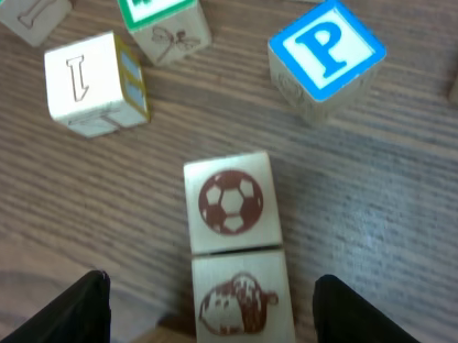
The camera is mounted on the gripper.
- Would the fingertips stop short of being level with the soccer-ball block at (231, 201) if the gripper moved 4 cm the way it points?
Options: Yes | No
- No
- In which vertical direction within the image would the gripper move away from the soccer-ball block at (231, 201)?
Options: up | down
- down
